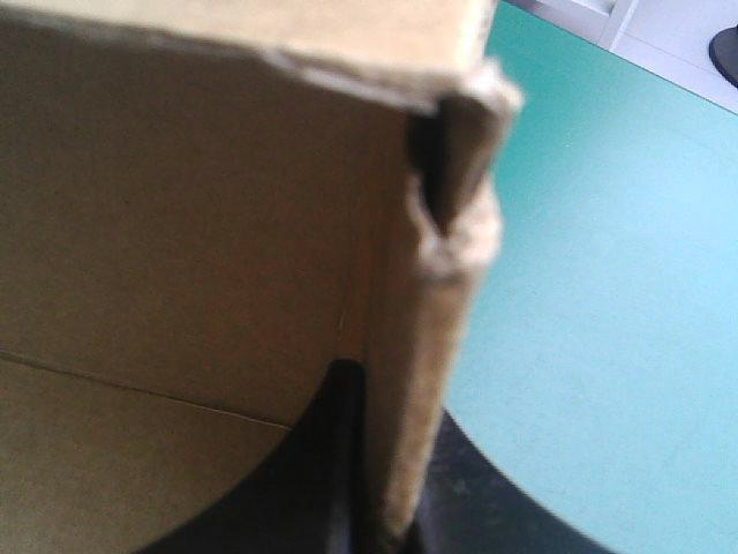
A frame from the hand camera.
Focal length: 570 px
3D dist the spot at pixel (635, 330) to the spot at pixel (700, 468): 6.6 centimeters
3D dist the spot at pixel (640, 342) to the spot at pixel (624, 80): 21.7 centimeters
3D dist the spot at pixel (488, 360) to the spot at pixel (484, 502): 19.7 centimeters
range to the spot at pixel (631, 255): 31.1 centimeters
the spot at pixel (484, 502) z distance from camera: 7.0 centimeters
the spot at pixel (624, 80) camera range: 40.9 centimeters
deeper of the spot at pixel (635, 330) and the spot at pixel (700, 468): the spot at pixel (635, 330)
